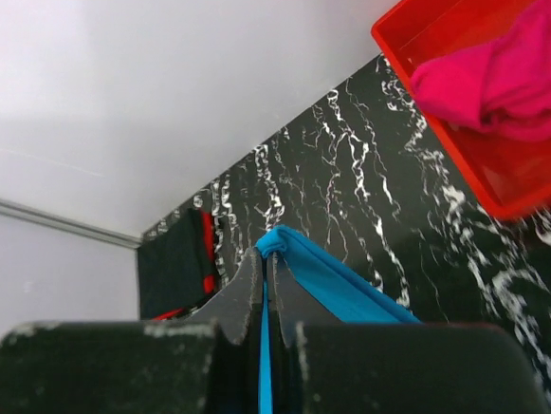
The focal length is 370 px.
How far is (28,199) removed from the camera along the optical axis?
915mm

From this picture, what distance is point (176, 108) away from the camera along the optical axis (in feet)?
2.534

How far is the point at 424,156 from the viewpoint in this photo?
0.616m

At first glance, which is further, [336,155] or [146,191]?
[146,191]

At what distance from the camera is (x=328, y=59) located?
744 millimetres

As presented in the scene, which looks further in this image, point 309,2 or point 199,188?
point 199,188

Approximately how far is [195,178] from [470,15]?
2.262ft

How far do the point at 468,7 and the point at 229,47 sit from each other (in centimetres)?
42.7

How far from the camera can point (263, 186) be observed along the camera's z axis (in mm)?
854

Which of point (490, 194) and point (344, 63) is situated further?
point (344, 63)

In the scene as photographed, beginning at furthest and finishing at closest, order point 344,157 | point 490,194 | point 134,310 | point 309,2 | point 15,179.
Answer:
1. point 134,310
2. point 15,179
3. point 344,157
4. point 309,2
5. point 490,194

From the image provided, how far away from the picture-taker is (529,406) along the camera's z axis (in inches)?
1.18

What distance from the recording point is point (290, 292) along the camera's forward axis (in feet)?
0.322

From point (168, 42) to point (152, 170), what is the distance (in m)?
0.356

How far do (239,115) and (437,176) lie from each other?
0.437m

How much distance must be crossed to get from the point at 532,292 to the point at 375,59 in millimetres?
516

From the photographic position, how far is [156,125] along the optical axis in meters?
0.799

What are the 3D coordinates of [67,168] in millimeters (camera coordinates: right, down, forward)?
(-484, -90, 853)

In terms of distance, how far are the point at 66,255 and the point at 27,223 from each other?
0.125m

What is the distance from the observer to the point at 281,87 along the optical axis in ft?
2.562

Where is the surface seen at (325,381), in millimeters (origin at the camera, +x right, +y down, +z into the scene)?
(4, 15, 31)

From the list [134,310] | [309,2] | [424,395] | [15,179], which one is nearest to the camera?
[424,395]

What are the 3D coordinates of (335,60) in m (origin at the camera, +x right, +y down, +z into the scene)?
(0.120, -0.295, 0.750)
